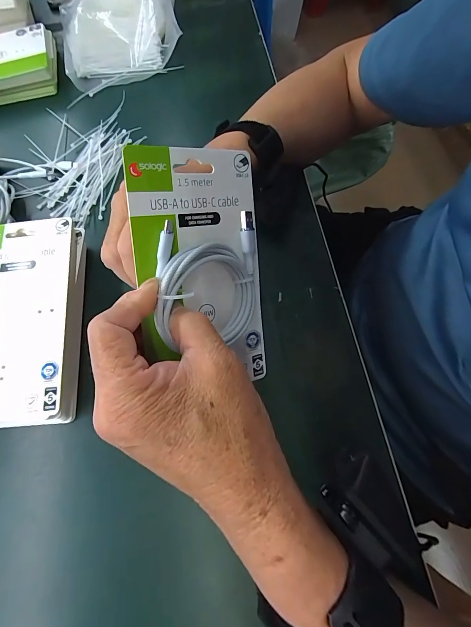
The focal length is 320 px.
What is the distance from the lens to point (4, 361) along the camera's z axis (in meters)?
0.25

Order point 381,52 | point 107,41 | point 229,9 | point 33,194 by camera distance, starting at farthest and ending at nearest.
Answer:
point 229,9 → point 107,41 → point 33,194 → point 381,52

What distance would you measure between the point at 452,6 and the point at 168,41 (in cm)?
33.5

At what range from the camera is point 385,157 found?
763 millimetres

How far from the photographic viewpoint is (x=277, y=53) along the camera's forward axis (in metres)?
1.26

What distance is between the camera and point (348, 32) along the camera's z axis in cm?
137.7

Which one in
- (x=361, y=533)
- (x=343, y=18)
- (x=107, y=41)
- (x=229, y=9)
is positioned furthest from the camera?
(x=343, y=18)

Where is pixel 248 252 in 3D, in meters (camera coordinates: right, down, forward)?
(0.008, -0.048, 0.233)

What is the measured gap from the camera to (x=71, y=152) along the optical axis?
1.198ft

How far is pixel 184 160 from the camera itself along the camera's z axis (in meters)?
0.20

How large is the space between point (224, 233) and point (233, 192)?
32 millimetres

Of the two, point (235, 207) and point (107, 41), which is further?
point (107, 41)

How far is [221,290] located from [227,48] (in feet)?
1.30

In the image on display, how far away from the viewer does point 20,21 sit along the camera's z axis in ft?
1.21

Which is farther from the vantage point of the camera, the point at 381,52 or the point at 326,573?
the point at 381,52

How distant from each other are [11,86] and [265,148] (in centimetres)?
37.7

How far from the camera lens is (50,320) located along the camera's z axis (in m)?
0.26

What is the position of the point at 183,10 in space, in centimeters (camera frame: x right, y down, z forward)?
(-8.1, -47.8, 42.7)

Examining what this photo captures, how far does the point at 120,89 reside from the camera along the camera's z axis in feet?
1.26

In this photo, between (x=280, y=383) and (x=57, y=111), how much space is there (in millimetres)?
453

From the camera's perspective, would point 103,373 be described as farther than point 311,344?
No

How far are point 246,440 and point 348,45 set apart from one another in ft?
1.33

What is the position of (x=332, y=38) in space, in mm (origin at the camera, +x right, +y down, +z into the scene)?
(442, -1282, 1365)
